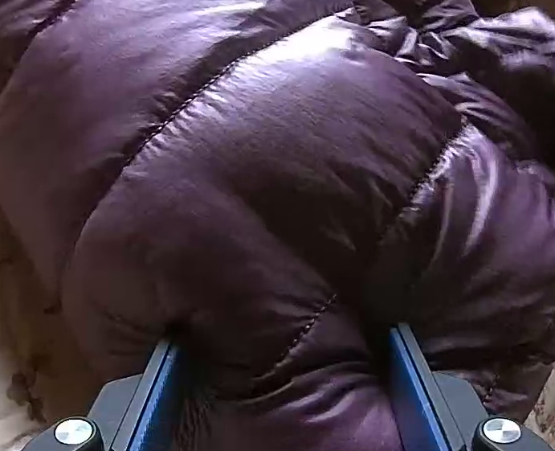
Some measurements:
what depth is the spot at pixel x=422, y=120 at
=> Around 12.7 centimetres
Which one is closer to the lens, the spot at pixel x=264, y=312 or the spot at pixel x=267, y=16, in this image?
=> The spot at pixel x=264, y=312
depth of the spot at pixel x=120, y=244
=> Around 11.3 centimetres
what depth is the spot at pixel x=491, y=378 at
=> Around 11.3 centimetres
